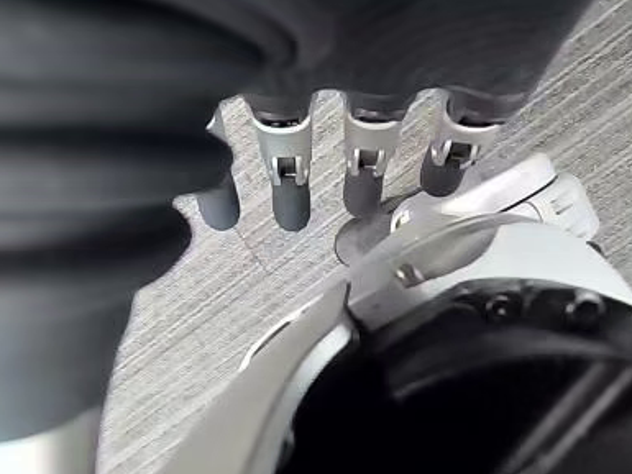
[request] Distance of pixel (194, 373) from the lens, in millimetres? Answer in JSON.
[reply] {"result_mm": 634}
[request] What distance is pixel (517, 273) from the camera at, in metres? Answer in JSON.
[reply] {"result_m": 0.138}
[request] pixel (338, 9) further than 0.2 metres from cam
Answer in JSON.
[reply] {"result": false}
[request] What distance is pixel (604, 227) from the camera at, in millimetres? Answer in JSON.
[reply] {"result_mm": 595}
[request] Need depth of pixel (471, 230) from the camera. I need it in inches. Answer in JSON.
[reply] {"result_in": 5.9}
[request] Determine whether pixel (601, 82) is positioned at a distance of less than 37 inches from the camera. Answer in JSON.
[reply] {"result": true}
